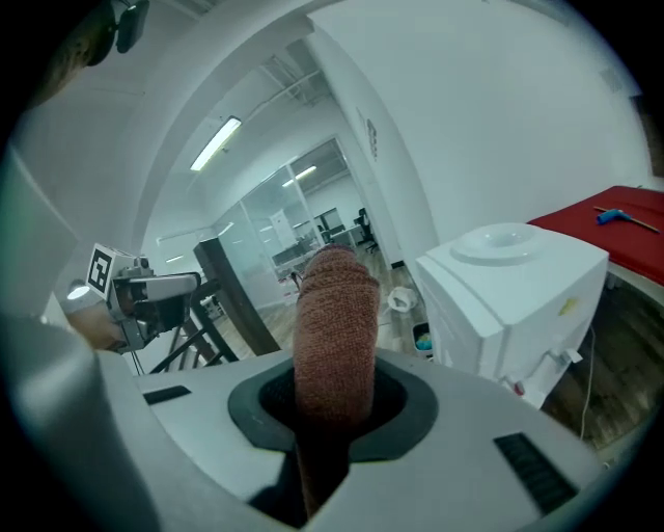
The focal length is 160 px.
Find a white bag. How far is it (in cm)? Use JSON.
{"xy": [402, 298], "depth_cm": 154.8}
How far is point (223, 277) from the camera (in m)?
0.912
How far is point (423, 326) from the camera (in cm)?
93.7
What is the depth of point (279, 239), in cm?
280.1
